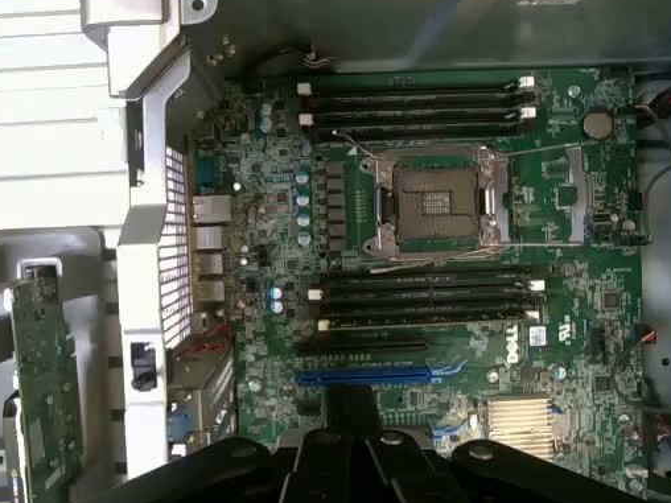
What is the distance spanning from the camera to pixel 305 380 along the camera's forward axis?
13.91 inches

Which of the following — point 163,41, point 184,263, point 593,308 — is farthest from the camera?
point 593,308

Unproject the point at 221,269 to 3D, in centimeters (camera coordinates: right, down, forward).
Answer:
(-7.5, 1.2, 33.8)

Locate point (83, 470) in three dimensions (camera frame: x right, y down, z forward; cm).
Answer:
(-17.5, 15.3, 35.4)

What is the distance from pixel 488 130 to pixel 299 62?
13.5 centimetres

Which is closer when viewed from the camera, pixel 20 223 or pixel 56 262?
pixel 56 262

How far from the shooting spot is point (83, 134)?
366 millimetres

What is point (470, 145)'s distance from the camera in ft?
1.18

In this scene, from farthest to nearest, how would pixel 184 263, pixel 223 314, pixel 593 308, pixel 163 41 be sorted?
pixel 593 308 → pixel 223 314 → pixel 184 263 → pixel 163 41

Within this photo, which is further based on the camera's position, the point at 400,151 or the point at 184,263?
the point at 400,151

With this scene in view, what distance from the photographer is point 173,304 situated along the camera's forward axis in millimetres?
272

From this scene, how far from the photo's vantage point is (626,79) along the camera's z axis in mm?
363

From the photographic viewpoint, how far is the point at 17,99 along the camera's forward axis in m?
0.36

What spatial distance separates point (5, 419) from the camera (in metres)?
0.29

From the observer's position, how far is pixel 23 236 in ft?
1.19

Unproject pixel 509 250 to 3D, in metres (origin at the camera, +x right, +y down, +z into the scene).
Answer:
(0.119, -0.001, 0.362)

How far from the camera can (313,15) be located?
264 millimetres

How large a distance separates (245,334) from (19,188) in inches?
7.82

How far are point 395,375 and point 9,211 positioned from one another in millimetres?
301

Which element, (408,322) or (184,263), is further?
(408,322)

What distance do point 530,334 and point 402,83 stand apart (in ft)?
0.64

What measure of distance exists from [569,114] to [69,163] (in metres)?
0.36

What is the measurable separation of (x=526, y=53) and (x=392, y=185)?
0.12m
